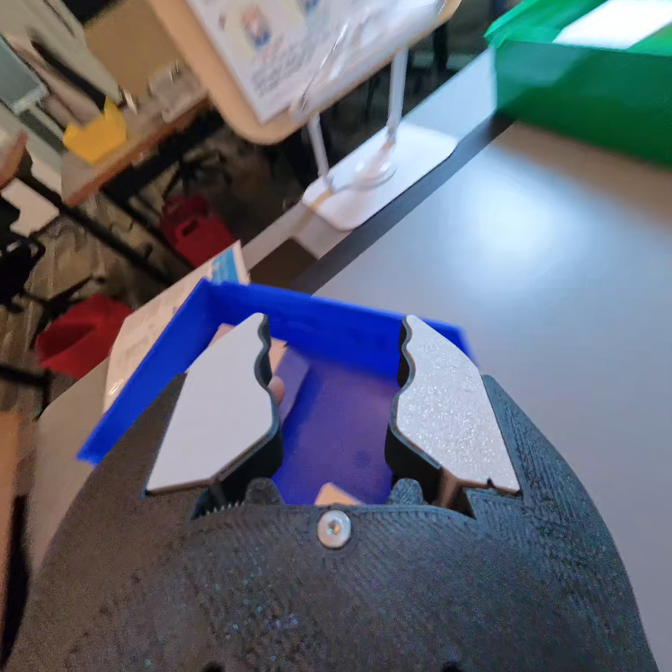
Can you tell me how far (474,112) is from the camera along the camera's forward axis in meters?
0.460

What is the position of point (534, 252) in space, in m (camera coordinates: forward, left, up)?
(0.307, -0.217, 0.091)

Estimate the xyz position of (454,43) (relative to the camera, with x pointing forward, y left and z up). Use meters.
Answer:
(2.077, -0.875, 2.151)

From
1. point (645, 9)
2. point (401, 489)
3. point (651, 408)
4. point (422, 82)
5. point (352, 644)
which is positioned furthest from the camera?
point (422, 82)

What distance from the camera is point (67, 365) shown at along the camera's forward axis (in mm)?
1499

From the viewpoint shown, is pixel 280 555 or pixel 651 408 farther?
pixel 651 408

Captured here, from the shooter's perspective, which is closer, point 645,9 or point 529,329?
point 529,329

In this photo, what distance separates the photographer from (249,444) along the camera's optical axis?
0.068 meters

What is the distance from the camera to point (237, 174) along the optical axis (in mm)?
2273

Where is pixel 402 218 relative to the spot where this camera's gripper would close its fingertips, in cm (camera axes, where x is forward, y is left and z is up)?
(25.9, -9.6, 16.0)

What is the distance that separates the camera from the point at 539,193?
342 mm

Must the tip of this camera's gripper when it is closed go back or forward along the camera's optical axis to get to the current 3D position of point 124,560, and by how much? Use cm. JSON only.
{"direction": "back", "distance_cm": 9.6}

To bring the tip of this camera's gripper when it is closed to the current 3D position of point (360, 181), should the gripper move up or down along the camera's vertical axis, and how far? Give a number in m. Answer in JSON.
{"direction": "up", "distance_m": 0.244}

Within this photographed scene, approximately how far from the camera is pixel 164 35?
3.496ft

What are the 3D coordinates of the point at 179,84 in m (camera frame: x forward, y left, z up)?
(1.308, 0.725, 1.165)

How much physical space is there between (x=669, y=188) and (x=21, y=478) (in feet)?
2.948

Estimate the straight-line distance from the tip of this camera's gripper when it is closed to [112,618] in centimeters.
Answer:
12.0

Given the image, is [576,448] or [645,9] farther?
[645,9]

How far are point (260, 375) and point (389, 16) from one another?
43.6cm

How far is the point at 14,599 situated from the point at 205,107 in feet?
5.145

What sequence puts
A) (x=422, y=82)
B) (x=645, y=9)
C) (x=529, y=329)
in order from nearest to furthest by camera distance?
(x=529, y=329)
(x=645, y=9)
(x=422, y=82)

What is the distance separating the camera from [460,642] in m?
0.038

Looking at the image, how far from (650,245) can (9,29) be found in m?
5.422

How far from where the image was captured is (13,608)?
0.319 meters

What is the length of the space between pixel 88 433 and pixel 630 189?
75.6 cm

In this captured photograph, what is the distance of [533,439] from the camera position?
0.231ft

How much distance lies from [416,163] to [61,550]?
53.1 cm
